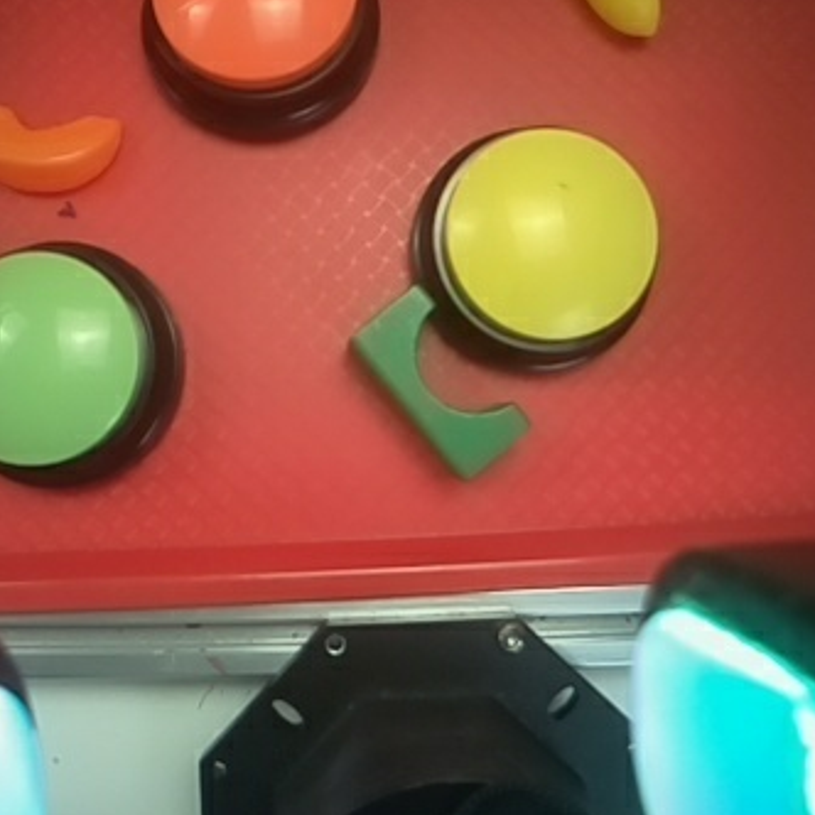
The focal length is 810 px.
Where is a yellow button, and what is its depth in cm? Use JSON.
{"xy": [546, 236], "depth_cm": 26.7}
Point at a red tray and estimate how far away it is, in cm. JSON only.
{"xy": [781, 227], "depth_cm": 30.6}
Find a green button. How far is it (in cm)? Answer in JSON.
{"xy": [40, 357], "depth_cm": 26.3}
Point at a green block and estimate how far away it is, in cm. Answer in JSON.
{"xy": [443, 398], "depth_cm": 29.5}
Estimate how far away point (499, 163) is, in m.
0.269
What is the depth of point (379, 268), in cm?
30.1
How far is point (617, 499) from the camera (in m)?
0.296
